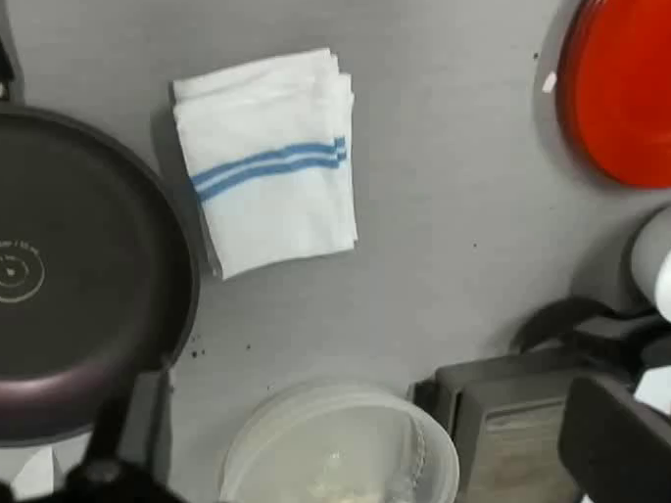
Query: Would you mind estimating how wide the towel at 261,110 is? Tell me briefly.
Result: Edge to edge, the towel at 261,110 spans 0.14 meters.
Query: Find the depth of the towel at 261,110. Answer in a sentence.
Result: The distance from the camera to the towel at 261,110 comes out to 0.58 meters.
